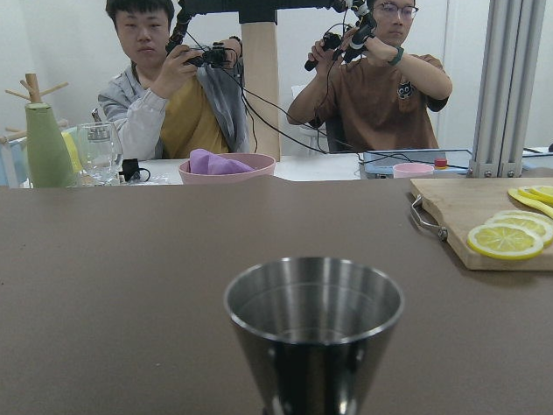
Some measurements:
When point x=37, y=390 and point x=219, y=134 are compared by camera distance, the farther is point x=219, y=134.
The direct distance between point x=219, y=134 and point x=269, y=38 works out to 496 millimetres.
Point x=491, y=85 and point x=329, y=263 are 486 millimetres apart.
Point x=491, y=85 appears at a camera distance of 558 millimetres.
